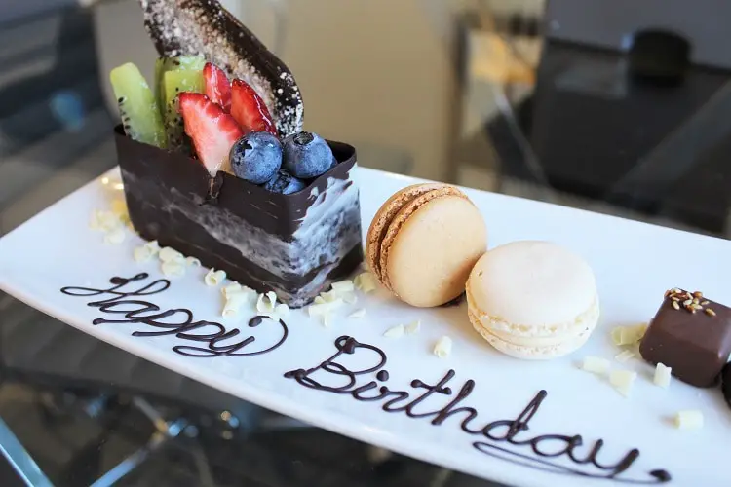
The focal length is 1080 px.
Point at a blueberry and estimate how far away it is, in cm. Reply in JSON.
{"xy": [307, 155], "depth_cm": 35.9}
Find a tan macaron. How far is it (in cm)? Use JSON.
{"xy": [426, 243], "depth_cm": 35.9}
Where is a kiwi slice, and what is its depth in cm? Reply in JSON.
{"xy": [137, 106], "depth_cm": 39.9}
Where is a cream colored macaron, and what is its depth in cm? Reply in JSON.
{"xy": [533, 299], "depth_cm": 33.8}
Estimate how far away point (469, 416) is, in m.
0.332
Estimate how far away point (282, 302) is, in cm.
37.9
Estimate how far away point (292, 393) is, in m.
0.340
